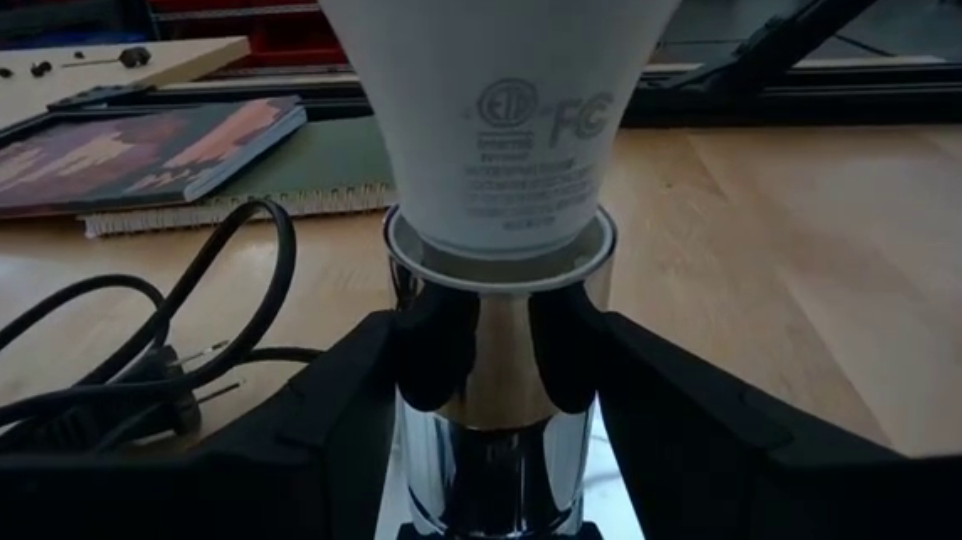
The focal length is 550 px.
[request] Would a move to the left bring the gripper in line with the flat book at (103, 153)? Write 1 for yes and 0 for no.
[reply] 1
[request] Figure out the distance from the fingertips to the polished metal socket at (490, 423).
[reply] 2.1cm
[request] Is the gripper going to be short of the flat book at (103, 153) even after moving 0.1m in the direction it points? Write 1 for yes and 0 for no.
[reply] 1
